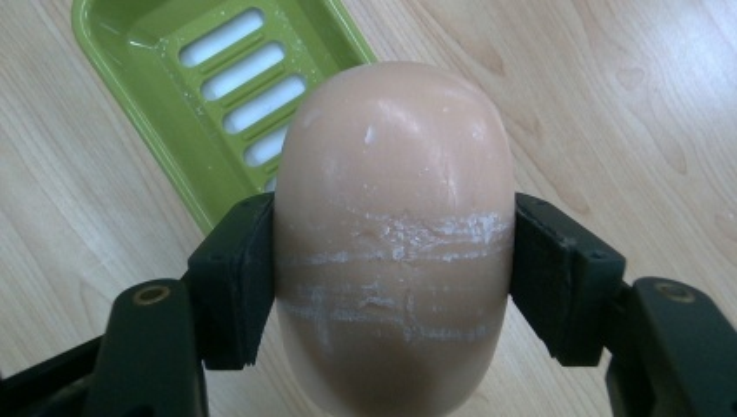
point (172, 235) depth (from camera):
17.5cm.
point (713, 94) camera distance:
19.7cm.
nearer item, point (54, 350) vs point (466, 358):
Point (466, 358).
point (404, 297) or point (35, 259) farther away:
Point (35, 259).
